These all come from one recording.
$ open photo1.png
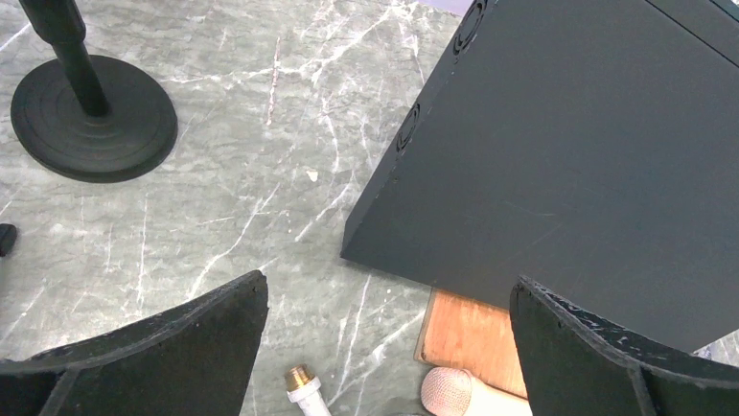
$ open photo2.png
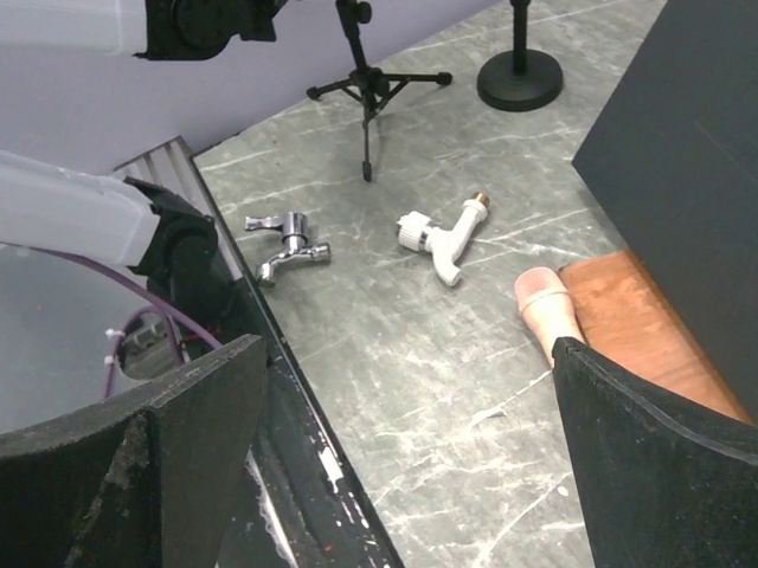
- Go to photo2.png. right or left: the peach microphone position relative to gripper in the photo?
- right
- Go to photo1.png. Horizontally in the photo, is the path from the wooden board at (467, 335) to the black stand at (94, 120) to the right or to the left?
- left
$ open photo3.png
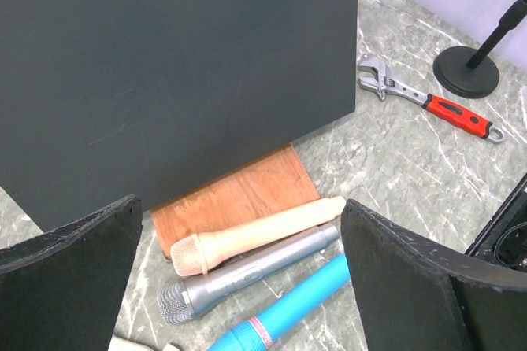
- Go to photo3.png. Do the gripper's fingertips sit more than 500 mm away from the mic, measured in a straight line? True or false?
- false
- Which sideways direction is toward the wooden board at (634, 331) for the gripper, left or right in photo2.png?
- right
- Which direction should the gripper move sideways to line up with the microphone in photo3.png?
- left
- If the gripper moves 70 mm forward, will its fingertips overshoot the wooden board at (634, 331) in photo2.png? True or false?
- false
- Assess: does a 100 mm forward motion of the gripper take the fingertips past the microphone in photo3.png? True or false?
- true
